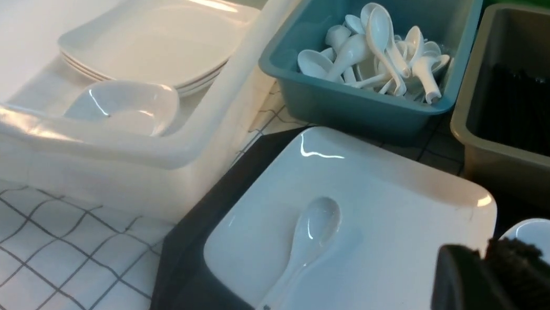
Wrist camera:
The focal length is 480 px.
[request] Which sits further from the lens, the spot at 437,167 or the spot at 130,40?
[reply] spot at 130,40
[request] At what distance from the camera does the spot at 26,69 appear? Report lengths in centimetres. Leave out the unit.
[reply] 74.3
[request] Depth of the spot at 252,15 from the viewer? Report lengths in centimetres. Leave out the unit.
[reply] 75.4
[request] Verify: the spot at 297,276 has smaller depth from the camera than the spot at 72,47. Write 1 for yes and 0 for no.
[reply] 1
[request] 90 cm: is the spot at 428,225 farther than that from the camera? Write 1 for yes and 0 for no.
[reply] 0
